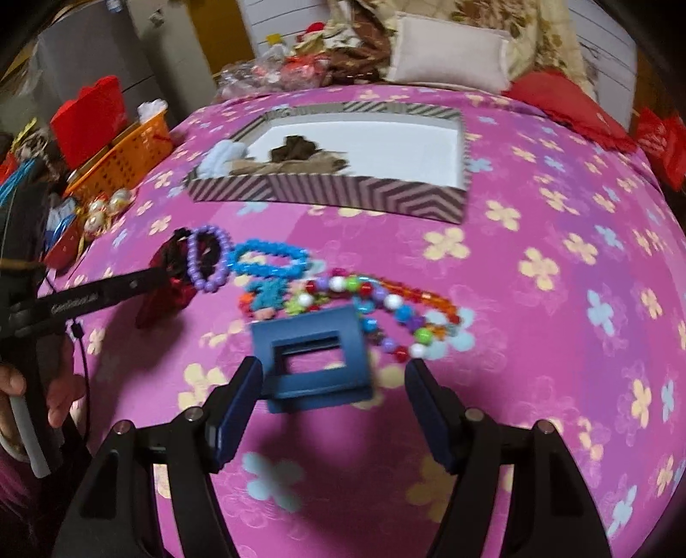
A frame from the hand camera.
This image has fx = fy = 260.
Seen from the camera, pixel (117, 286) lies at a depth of 134 millimetres.
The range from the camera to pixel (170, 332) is 191 millimetres.
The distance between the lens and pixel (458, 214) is 188 millimetres.
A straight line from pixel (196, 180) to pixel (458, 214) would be 284 millimetres long.
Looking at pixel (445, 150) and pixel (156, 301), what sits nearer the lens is pixel (156, 301).
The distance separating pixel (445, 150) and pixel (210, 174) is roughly 291 millimetres.
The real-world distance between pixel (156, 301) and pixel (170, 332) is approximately 30 millimetres.
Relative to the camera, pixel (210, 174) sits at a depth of 277 millimetres.
